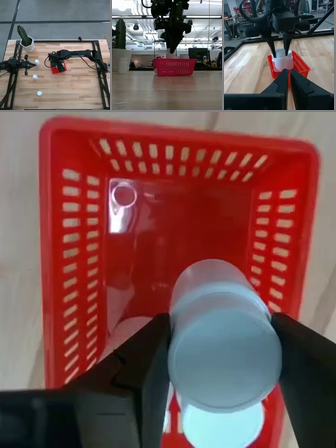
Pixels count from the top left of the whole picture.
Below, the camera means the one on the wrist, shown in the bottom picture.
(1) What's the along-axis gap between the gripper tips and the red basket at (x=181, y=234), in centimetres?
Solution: 8.3 cm forward.
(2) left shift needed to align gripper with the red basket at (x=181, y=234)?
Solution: yes
